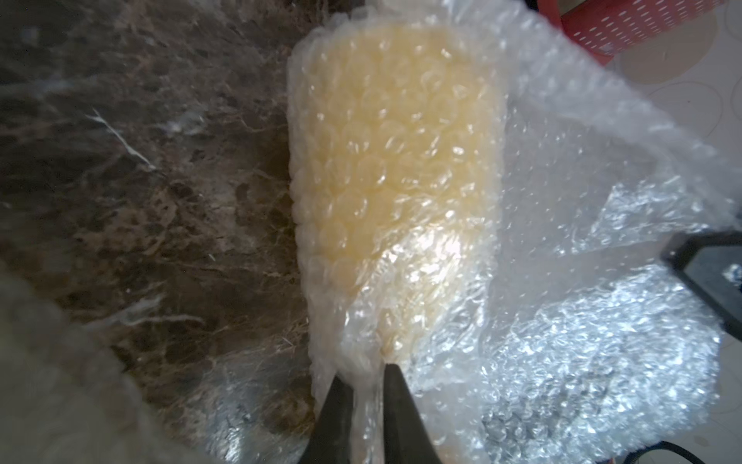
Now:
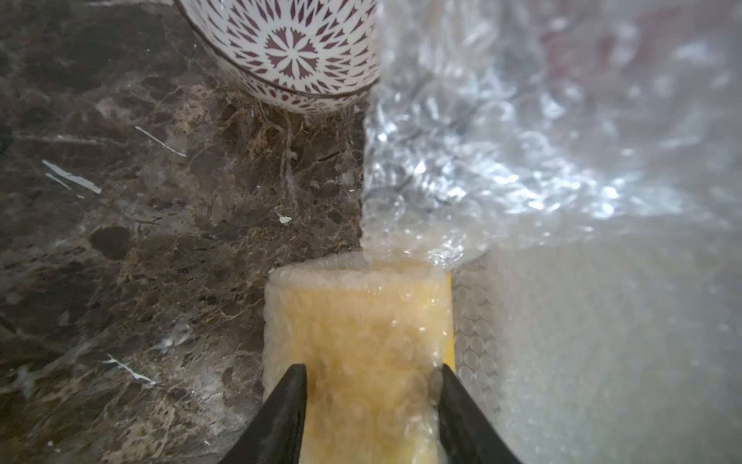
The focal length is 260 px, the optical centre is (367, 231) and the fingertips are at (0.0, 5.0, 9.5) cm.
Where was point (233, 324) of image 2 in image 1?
[253, 138]
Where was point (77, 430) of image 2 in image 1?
[40, 188]
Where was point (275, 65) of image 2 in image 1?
out of view
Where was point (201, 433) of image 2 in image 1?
[206, 244]
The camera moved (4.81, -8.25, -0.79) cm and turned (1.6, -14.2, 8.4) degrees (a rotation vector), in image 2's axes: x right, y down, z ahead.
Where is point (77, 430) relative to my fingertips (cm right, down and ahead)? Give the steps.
In image 1: (40, 188)
Lens distortion: small
Corrected for the turn = (40, 188) rotated by (-1.6, 14.2, -8.4) degrees = (168, 238)
Parallax in y = 238 − 430 = -192 px
Pixels from centre = 238 − 231 = 7 px
Depth = (focal length × move down − pixels from centre × move ahead) ÷ parallax = (260 × (-8.25) − 7 × (-0.79)) ÷ (-192) = (-2145 − (-5.53)) ÷ (-192) = -2139.47 ÷ (-192) = 11.1 cm
Right of the camera ≈ -12.4 cm
Down from the camera ≈ 8.0 cm
From the fingertips = (right, down, depth) − fingertips = (-12.4, 8.0, 11.1) − (0.0, 5.0, 9.5) = (-12.4, 3.0, 1.6) cm
Between the fingers? no
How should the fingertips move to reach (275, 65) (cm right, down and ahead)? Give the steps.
In image 1: out of view, so can't triangulate
Estimated depth ≈ 16.3 cm
Right of the camera ≈ -5.8 cm
Down from the camera ≈ -9.8 cm
From the fingertips = (right, down, depth) − fingertips = (-5.8, -9.8, 16.3) − (0.0, 5.0, 9.5) = (-5.8, -14.8, 6.8) cm
Between the fingers? no
